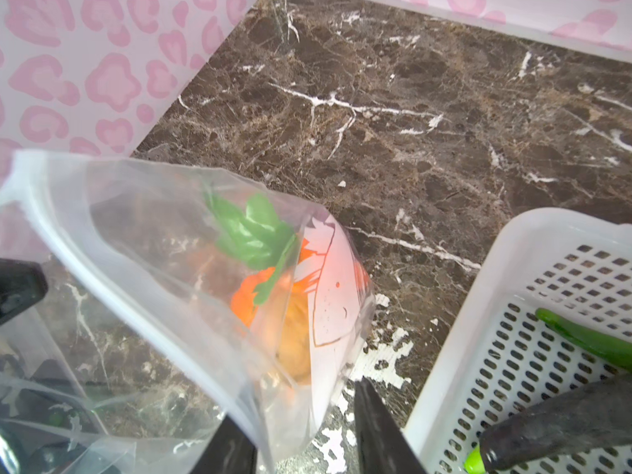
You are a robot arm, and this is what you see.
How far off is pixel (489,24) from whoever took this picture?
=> Estimated at 403 mm.
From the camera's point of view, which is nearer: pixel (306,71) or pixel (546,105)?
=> Looks like pixel (546,105).
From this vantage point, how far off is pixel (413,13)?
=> It's roughly 441 mm from the lens.
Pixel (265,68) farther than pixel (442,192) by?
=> It's 138 mm deeper.
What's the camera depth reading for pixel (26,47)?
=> Close to 379 mm.
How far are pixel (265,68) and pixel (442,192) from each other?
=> Straight line: 354 mm.
